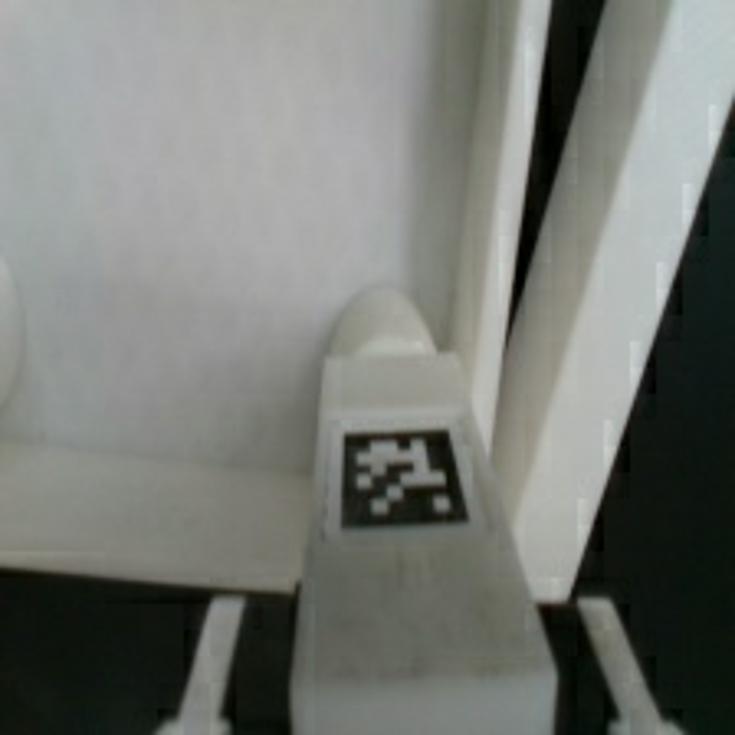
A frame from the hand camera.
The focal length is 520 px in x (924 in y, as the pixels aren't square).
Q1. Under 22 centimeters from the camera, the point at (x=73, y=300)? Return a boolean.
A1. true

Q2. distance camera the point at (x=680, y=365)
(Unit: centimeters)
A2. 16.3

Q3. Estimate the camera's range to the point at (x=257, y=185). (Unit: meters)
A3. 0.139

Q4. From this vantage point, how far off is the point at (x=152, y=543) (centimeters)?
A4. 13.4

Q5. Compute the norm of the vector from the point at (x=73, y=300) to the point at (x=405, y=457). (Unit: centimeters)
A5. 10.4

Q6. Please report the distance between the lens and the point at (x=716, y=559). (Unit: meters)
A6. 0.180

